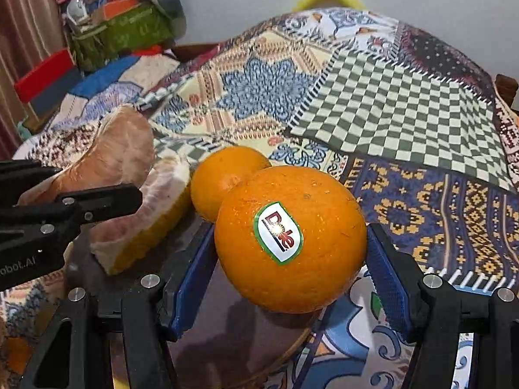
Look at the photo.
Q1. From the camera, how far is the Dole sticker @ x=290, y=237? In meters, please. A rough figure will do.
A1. ~0.09 m

